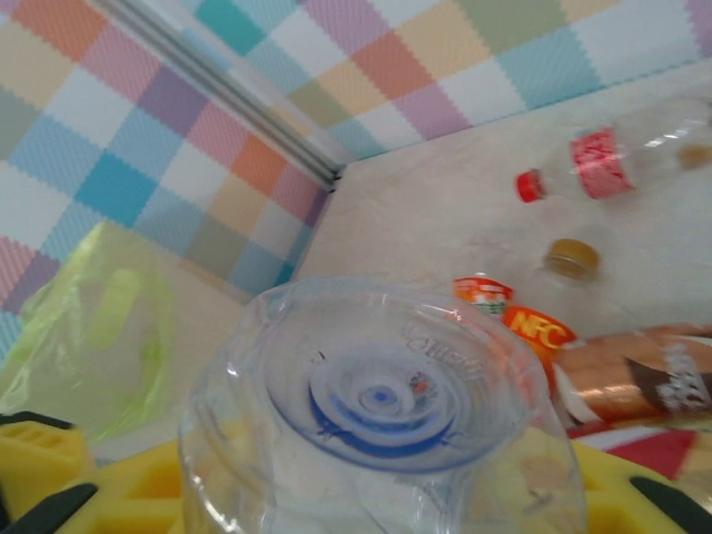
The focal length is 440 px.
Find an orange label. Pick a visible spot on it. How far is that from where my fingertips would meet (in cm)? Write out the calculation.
Where the fingertips would meet: at (357, 433), depth ≈ 9.3 cm
Orange label: at (534, 328), depth ≈ 32.5 cm
Ahead = object depth - fingertip depth = 32.5 - 9.3 = 23.2 cm
Right of the fingertips ≈ 13.6 cm
Down from the fingertips ≈ 1.0 cm
Distance = √(ahead² + right² + down²) = √(23.2² + 13.6² + 1.0²) = 26.9 cm
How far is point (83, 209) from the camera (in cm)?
63.4
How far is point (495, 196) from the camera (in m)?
0.501
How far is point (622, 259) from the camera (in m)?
0.360
